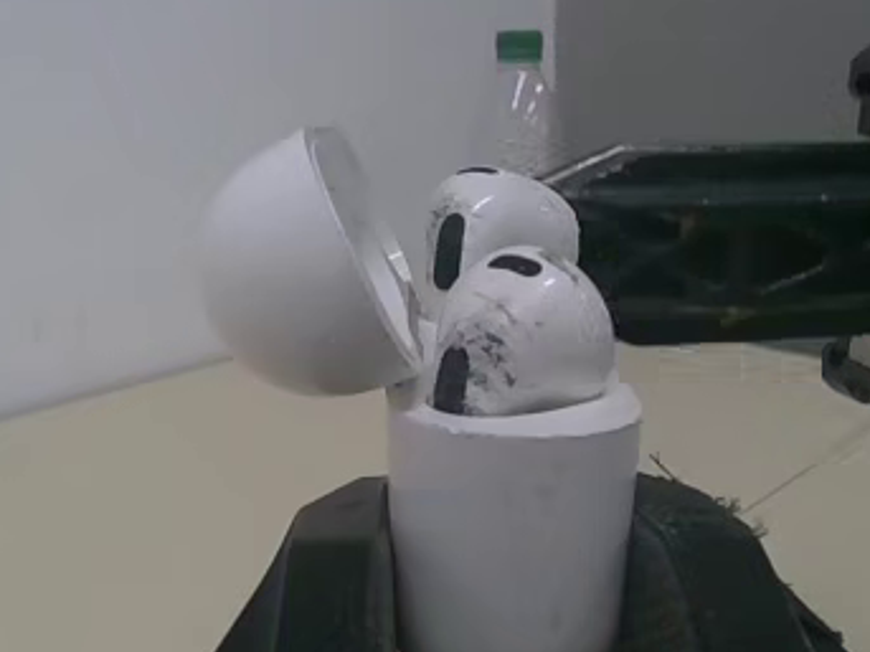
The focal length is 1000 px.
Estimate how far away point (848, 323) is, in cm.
12.4
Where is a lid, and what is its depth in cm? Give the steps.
Location: (305, 277)
Edges: (247, 165), (360, 392)
Apparent span = √((360 − 247)² + (392 − 165)²) = 254 px
Actual span ≈ 2.1 cm
Depth = focal length × actual span ÷ apparent span = 1000 × 2.1 ÷ 254 = 8.3 cm
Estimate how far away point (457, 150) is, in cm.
88.0
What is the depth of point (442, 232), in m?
0.087
